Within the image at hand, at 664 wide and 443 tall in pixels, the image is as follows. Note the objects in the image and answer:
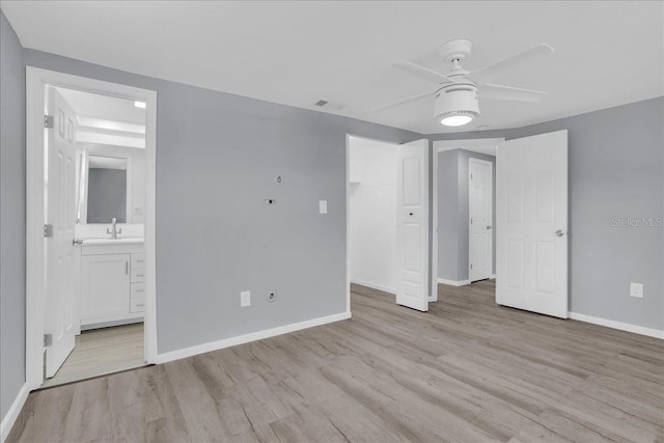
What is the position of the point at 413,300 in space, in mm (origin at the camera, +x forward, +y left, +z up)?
(4195, -1014, -982)

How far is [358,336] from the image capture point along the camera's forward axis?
3270 millimetres

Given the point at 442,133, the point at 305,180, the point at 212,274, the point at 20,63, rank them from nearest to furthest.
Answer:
the point at 20,63 → the point at 212,274 → the point at 305,180 → the point at 442,133

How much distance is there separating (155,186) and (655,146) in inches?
181

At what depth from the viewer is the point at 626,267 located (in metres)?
3.45

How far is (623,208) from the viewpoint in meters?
3.47

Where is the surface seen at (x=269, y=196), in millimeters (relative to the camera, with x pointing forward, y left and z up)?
(3273, 610, 242)

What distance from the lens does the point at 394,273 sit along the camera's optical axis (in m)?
5.11

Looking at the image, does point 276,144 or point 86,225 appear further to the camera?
point 86,225

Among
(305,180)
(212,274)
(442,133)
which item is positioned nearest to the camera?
(212,274)

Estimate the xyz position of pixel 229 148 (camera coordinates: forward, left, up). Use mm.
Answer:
(3041, 922, 656)

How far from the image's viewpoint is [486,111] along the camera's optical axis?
3652 millimetres

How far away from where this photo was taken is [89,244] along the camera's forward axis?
343 cm

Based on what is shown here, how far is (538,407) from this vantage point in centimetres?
203

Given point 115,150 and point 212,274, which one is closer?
point 212,274

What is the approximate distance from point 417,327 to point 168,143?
9.62 feet

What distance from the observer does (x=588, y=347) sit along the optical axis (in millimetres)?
2986

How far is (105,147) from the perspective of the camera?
13.2ft

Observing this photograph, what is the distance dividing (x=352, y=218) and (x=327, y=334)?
9.55 ft

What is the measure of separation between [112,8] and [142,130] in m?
2.56

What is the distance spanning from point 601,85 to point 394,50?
2010 millimetres

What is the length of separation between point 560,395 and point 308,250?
2.35 metres

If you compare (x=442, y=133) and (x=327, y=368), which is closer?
(x=327, y=368)
